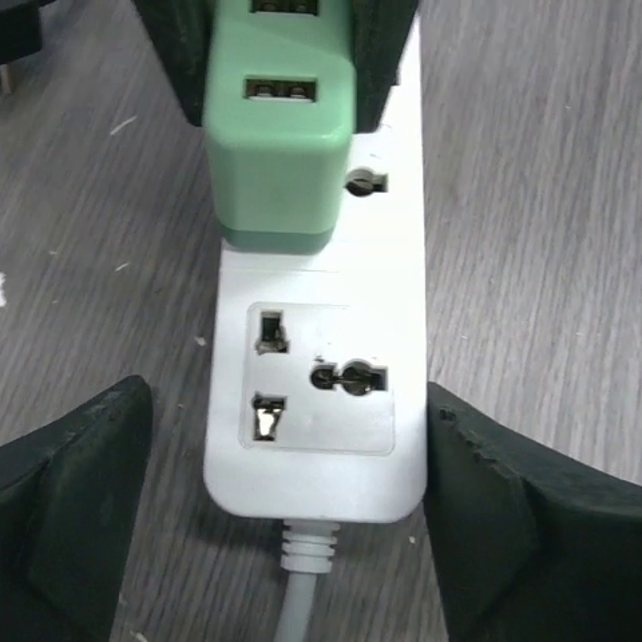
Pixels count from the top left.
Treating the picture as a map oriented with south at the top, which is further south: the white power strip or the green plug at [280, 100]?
the green plug
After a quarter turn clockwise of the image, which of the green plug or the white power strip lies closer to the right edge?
the green plug
